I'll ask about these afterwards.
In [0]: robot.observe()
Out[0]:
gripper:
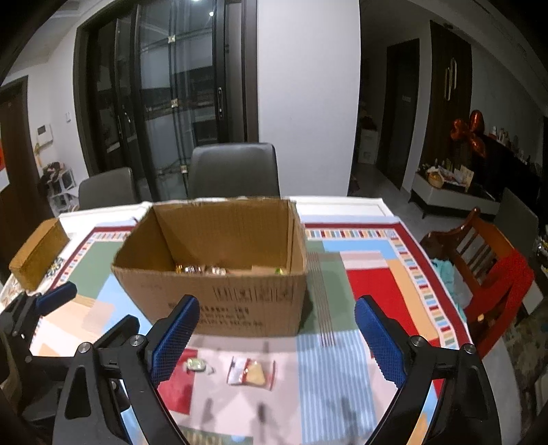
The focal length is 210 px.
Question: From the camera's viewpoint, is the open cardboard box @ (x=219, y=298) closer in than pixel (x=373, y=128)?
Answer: yes

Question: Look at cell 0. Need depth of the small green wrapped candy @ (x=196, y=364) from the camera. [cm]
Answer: It's 23.5 centimetres away.

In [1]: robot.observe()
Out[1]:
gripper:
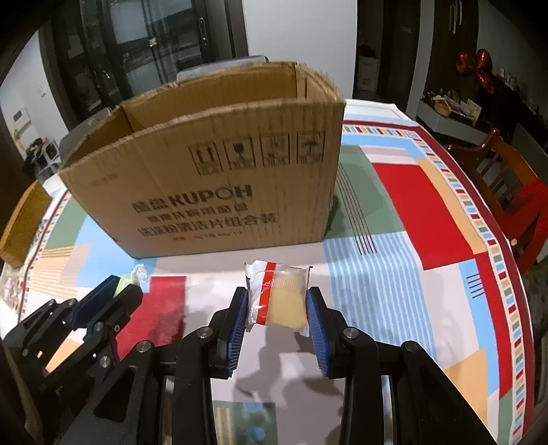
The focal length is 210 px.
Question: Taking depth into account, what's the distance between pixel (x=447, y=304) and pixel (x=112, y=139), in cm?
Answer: 41.6 centimetres or so.

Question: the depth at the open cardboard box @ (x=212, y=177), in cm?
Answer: Around 13.0 centimetres.

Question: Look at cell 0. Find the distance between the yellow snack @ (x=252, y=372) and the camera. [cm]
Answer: 23.1 centimetres from the camera.

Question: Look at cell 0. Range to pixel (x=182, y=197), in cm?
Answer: Around 156.2 centimetres.

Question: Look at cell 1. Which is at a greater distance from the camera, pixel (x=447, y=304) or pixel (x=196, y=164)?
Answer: That would be pixel (x=447, y=304).

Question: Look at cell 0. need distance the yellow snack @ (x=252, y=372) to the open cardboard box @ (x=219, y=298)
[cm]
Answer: About 11.7 centimetres.

